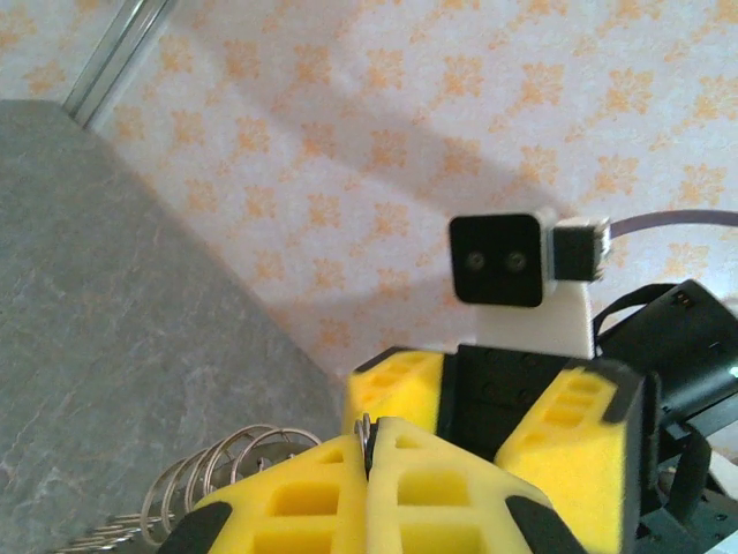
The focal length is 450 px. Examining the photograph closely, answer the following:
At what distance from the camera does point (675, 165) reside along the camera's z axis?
1.732 feet

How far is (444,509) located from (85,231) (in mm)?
554

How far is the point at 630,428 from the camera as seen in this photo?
0.13m

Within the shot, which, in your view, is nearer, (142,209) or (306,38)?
(306,38)

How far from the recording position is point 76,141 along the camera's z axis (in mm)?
587

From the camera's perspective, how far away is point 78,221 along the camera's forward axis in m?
0.51

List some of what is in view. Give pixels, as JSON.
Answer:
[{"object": "keyring", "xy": [220, 468]}]

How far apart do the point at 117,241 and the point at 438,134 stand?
0.41 meters

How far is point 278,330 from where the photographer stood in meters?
0.66

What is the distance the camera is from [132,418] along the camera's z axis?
408mm

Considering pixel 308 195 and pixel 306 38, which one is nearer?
pixel 306 38

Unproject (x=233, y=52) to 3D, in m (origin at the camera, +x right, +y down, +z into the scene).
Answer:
(-0.169, -0.293, 0.585)

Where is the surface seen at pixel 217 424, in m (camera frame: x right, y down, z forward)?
(-0.153, 0.153, 0.474)

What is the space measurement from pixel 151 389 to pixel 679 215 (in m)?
0.63

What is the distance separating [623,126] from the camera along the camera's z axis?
0.53 m

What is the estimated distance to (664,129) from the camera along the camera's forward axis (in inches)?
20.40

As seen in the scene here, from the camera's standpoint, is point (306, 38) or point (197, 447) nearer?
point (197, 447)

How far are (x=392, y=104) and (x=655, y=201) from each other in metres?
0.34
